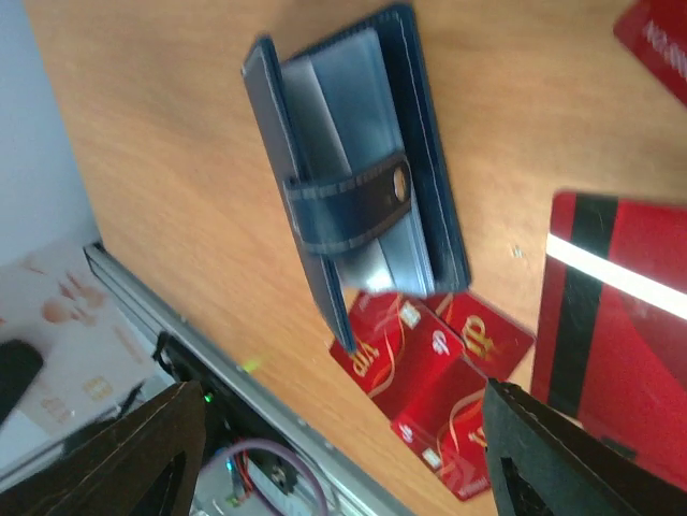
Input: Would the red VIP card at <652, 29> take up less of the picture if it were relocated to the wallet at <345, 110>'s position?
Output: yes
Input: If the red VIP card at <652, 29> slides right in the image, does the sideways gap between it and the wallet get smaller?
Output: no
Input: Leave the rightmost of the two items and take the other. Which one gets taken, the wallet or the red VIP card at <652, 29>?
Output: the wallet
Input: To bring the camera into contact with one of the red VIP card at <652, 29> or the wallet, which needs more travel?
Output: the wallet
